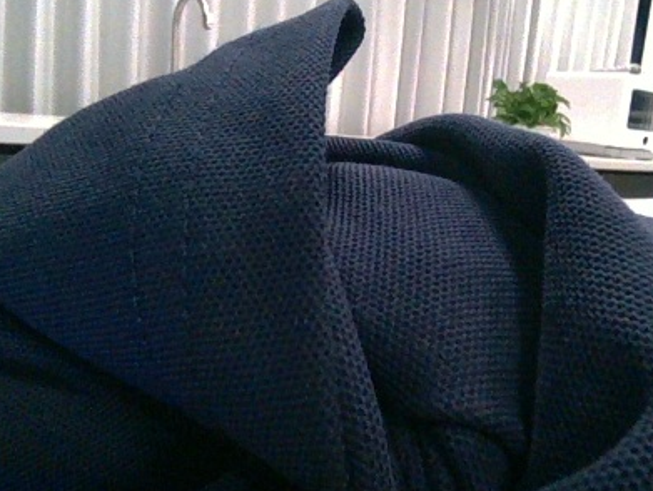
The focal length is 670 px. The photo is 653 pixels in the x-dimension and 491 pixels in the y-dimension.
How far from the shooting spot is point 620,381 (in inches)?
2.58

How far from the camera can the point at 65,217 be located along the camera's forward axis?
81 millimetres

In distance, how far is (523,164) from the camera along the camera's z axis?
0.09 metres

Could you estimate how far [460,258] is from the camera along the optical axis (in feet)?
0.26

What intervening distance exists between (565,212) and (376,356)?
0.03 metres

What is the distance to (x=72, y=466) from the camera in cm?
8.4

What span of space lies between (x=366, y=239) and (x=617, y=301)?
1.14 inches

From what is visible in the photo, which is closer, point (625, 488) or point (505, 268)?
point (625, 488)

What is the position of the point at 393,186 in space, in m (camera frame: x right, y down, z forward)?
(0.009, -0.008, 0.087)

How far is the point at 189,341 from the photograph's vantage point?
0.07 m

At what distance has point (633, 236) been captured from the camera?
73 mm

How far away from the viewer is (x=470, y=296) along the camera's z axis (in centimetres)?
7.7

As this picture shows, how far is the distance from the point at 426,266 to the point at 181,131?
0.03 metres

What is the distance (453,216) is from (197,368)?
0.119ft

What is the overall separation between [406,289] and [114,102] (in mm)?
48

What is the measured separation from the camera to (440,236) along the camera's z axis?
81mm

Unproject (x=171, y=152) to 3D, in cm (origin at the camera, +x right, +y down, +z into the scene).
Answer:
(-1.8, -1.1, 7.9)

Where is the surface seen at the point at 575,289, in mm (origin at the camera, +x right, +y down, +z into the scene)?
(27, 5, 71)

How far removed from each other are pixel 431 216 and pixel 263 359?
29mm

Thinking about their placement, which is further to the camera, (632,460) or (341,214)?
(341,214)
